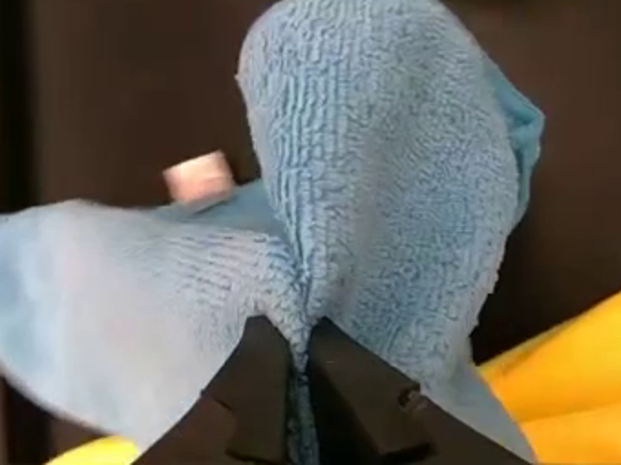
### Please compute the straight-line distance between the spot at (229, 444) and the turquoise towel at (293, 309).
4.0 centimeters.

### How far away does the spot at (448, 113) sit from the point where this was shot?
12.2 centimeters.

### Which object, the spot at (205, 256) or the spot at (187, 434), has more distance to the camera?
The spot at (205, 256).

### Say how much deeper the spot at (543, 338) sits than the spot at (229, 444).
12.2 centimeters.

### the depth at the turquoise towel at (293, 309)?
9.9 centimeters.

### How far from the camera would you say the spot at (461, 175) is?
12.2 centimeters.

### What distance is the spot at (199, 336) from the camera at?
11.5 centimeters.

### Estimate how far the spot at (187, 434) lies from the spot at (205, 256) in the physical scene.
5.7 centimeters.

